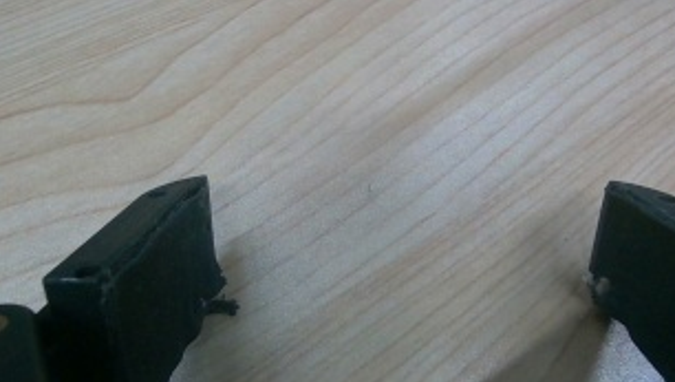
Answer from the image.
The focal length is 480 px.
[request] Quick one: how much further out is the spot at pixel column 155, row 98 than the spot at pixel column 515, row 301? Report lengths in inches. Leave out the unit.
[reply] 1.1
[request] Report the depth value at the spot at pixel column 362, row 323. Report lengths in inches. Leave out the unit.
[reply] 3.8
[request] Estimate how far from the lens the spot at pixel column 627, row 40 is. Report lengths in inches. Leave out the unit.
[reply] 5.1
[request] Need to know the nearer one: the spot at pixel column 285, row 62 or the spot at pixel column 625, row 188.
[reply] spot at pixel column 625, row 188
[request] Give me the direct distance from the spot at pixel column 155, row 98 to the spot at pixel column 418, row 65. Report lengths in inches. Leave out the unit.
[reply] 2.7
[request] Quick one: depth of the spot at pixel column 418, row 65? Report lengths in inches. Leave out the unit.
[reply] 5.0
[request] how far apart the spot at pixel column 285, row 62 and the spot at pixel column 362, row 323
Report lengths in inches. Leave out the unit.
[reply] 2.8
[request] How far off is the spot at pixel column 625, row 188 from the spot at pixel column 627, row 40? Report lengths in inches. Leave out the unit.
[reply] 2.7
